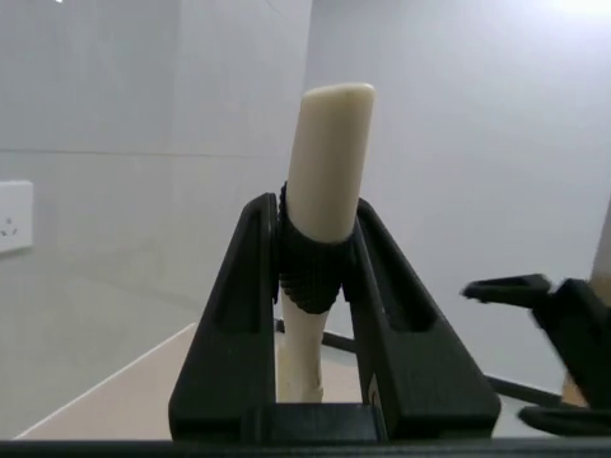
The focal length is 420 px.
Prompt: how far away is the handle at pixel (x=332, y=152) from the camera in this shot
I need it in centimeters. Roughly is fine.
Response: It's about 8 cm away.

Prompt: how far away is the point at (x=318, y=223) from the camera in this shot
I need it in centimeters. Roughly is fine.
Response: It's about 9 cm away.

Prompt: how far away is the point at (x=106, y=423) from the camera in this shot
I need it in centimeters. Roughly is fine.
Response: It's about 62 cm away.

Prompt: how far away is the point at (x=334, y=166) from the camera in this shot
I need it in centimeters. Roughly is fine.
Response: It's about 8 cm away.

Prompt: how far away is the point at (x=0, y=178) from the camera in this shot
I need it in centimeters. Roughly is fine.
Response: It's about 48 cm away.

Prompt: how far away is the point at (x=308, y=152) from the camera in this shot
I need it in centimeters. Roughly is fine.
Response: It's about 8 cm away.

Prompt: How much farther than the point at (x=329, y=190) is the point at (x=74, y=412) from the camera in centimeters? Roughly is fine.
Response: Just about 55 cm.

Prompt: how far away is the handle at pixel (x=332, y=152) from the point at (x=106, y=423)
I need it in centimeters. Roughly is fine.
Response: Around 71 cm.

